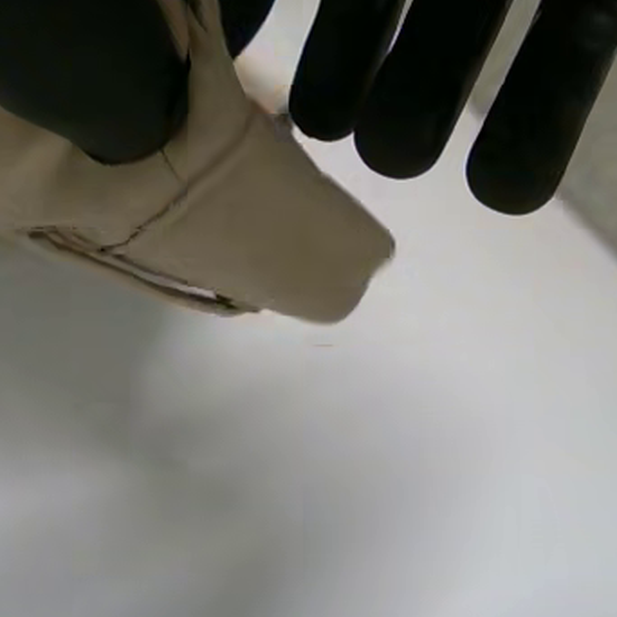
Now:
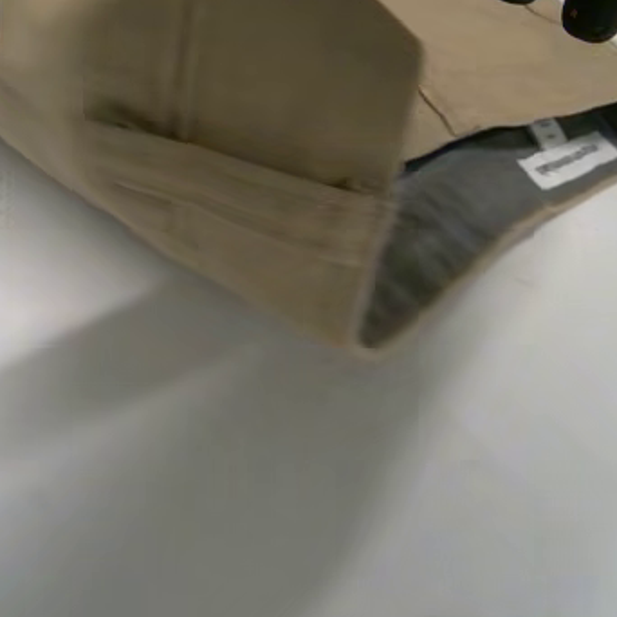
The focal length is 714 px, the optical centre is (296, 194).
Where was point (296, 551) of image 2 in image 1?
out of view
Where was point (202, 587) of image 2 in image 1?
out of view
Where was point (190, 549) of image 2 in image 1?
out of view
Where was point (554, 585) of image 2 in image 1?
out of view
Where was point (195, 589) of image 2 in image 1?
out of view
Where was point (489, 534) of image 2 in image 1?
out of view
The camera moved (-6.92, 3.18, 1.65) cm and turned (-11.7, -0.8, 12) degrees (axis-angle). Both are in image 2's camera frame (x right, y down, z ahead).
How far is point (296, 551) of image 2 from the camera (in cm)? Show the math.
Same point in image 1: out of view, so can't triangulate
Estimated depth ≈ 17.0 cm
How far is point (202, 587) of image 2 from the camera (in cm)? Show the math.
Same point in image 1: out of view, so can't triangulate
Estimated depth ≈ 15.8 cm
